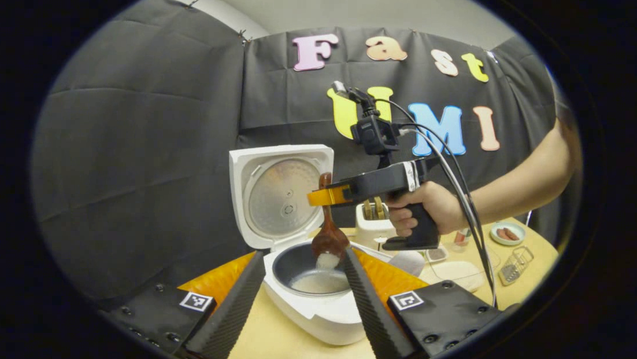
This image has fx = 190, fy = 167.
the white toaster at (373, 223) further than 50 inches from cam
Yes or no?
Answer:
no
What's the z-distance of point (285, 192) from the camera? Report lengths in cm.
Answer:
It's about 38.8 centimeters away.
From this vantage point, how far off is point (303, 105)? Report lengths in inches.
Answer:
Depth: 34.9 inches.
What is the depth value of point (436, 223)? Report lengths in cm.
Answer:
About 18.1 centimeters from the camera.
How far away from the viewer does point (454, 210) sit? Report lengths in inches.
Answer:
I'd estimate 6.6 inches.
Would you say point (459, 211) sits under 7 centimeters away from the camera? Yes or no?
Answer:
no
